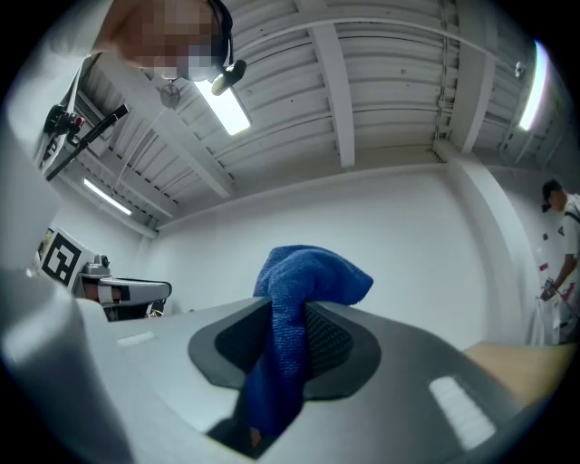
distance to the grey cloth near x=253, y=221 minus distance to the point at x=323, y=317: not in view
distance the point at x=306, y=321 to the point at x=303, y=280: 3.2 centimetres
cloth in frame: true
